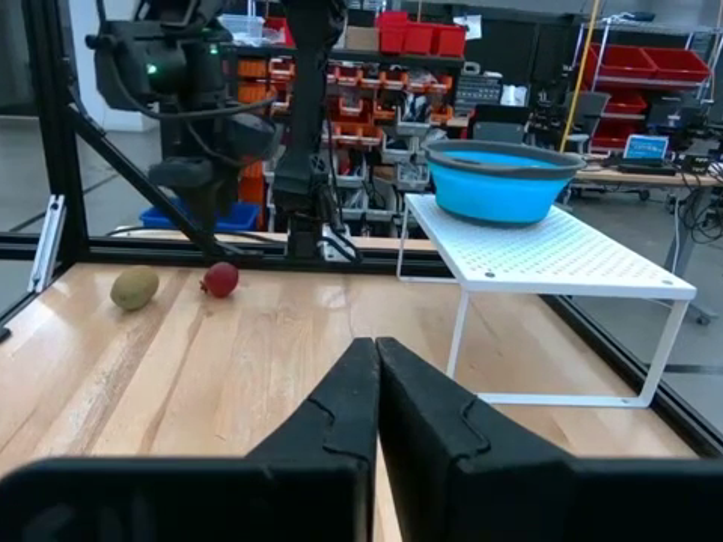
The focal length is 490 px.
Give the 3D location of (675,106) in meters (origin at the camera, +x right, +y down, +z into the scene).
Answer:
(2.624, -1.384, 4.266)

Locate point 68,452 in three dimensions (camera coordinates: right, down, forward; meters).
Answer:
(-0.243, 0.151, 0.381)

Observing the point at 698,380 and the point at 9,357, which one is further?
the point at 698,380

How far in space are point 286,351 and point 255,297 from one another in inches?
5.71

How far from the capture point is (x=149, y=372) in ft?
1.617

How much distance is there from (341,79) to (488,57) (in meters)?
2.247

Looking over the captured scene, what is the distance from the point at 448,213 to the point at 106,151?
1.603 feet

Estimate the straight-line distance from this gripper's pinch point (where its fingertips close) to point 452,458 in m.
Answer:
0.052

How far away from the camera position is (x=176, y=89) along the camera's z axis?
457 millimetres

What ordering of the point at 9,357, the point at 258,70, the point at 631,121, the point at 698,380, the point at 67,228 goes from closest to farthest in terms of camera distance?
the point at 9,357 → the point at 67,228 → the point at 698,380 → the point at 258,70 → the point at 631,121

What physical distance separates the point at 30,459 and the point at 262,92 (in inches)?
95.56

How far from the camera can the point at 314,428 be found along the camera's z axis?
0.210 ft

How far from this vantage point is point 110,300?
0.629 metres

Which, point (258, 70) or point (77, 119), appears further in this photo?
point (258, 70)

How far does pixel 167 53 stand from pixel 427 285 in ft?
1.599

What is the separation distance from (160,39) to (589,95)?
3.994 m

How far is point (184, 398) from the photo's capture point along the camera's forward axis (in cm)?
46.1

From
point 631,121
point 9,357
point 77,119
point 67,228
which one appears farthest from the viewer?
point 631,121

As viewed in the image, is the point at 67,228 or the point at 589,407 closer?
the point at 589,407

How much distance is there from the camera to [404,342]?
0.600m

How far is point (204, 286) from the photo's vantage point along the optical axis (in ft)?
2.190

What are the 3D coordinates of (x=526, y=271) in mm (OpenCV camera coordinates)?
(156, 1, 476)

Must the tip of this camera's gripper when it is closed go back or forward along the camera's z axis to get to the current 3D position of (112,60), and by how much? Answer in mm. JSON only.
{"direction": "forward", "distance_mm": 307}

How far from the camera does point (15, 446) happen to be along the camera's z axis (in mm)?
379

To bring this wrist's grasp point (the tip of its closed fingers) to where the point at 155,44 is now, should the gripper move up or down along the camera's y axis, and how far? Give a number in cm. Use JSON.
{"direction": "up", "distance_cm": 22.3}

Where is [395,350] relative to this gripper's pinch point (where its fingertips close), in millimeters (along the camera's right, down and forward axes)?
(5, -3, -11)

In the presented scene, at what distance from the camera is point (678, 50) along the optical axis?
4233 mm
